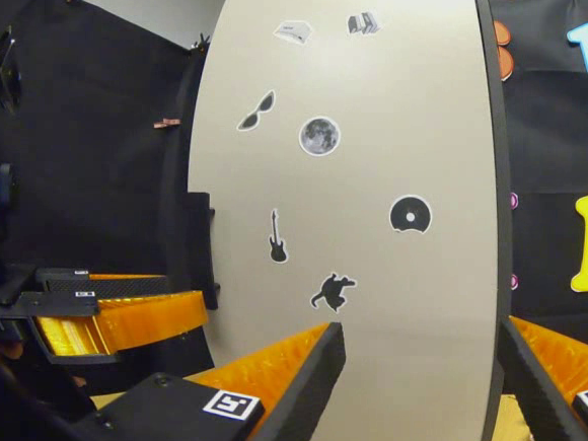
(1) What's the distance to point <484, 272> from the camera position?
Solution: 29.9 cm.
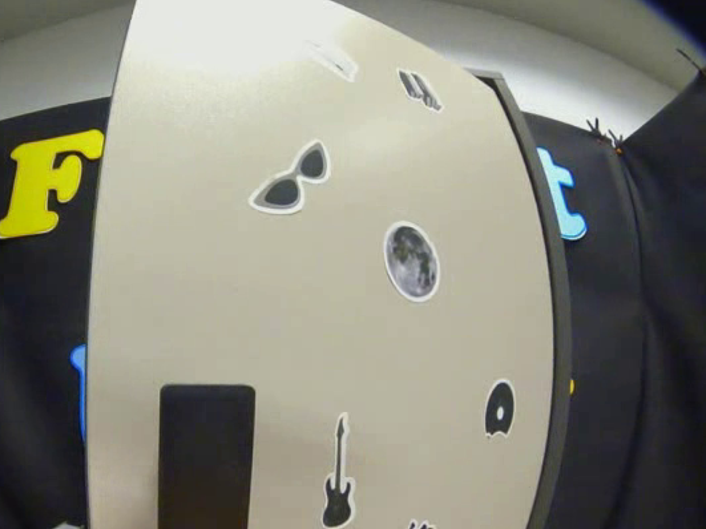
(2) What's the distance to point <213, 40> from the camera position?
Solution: 21.7 cm.
